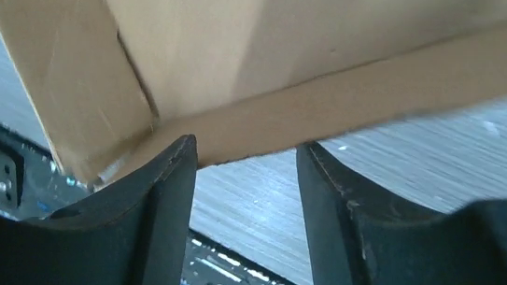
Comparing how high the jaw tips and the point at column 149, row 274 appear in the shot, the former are higher.
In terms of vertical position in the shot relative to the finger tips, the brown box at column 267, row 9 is further up.
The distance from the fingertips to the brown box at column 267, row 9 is 7.7 centimeters.
